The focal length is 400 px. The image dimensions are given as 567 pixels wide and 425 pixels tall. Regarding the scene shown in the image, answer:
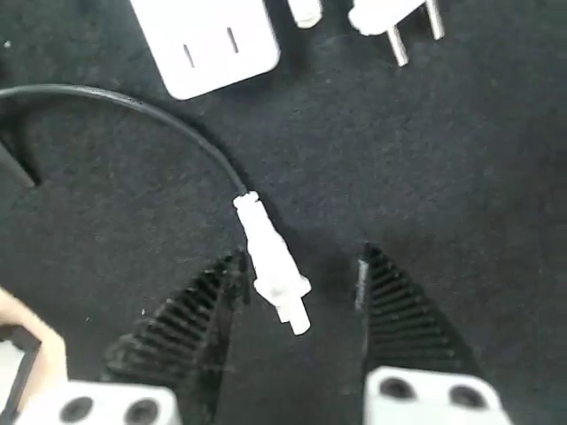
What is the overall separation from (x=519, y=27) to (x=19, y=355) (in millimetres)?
219

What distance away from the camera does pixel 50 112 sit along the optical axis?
128 mm

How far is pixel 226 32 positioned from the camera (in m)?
0.102

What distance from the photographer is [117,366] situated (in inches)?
3.31

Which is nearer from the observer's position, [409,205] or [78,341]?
[409,205]

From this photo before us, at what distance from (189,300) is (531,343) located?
156 millimetres

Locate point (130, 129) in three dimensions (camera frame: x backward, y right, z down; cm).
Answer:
(-13.1, -4.8, -2.5)

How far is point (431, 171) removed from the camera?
0.457 ft

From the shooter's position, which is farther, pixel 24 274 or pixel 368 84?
pixel 24 274

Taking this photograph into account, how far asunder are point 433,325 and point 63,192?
0.125m

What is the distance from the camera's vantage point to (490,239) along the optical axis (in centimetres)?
15.2

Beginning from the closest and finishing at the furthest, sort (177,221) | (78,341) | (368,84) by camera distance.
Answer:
(368,84)
(177,221)
(78,341)

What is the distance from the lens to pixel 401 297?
10.3 cm

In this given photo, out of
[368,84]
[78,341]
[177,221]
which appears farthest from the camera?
[78,341]

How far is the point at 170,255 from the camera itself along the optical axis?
15.4cm

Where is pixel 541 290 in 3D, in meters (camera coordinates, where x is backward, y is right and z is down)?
(-0.164, 0.107, 0.034)

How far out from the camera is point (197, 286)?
0.364ft

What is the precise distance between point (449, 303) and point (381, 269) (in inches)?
2.70

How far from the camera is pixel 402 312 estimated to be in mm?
98

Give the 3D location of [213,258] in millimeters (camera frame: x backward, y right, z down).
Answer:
(-155, -25, 20)

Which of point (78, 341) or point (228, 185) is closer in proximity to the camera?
point (228, 185)

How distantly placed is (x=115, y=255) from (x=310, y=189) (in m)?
0.078
